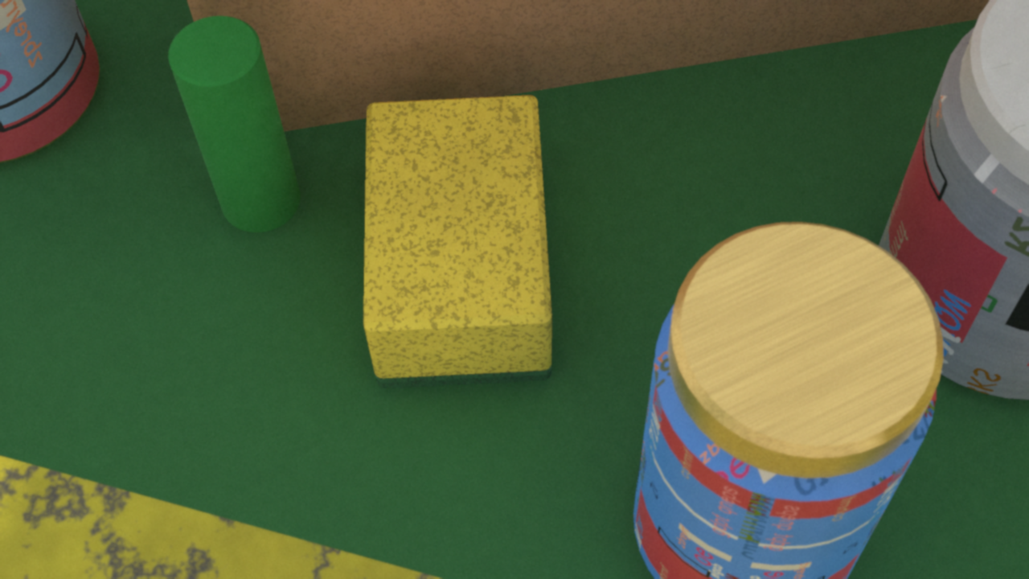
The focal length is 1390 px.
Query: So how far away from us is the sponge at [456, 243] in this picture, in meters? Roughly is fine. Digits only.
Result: 0.43
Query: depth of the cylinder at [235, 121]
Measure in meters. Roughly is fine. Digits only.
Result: 0.43
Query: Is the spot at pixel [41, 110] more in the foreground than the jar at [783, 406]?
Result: No
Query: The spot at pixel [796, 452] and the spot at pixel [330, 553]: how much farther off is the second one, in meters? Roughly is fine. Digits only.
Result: 1.10
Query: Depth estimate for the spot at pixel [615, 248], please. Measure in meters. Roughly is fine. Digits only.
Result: 0.47
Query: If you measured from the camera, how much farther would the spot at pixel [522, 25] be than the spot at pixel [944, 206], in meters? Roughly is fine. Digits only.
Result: 0.09
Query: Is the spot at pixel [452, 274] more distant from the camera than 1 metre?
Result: No
